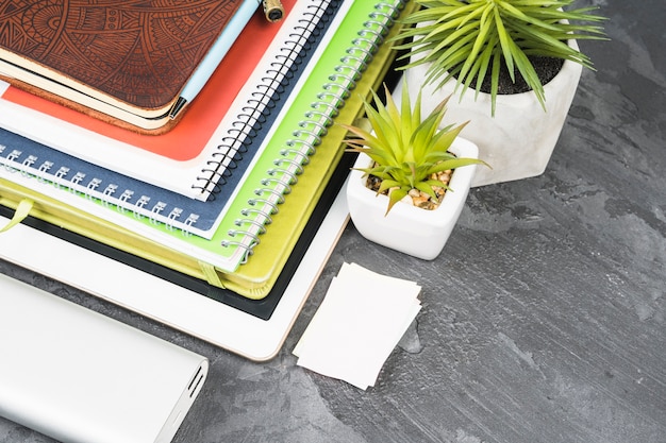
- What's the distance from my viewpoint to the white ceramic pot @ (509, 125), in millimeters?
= 765
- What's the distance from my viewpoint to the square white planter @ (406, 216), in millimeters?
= 749
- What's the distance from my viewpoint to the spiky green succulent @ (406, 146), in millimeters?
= 744
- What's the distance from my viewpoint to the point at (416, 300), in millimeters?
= 779
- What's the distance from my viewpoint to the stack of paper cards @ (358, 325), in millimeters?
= 774
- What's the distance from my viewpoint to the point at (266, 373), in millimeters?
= 768
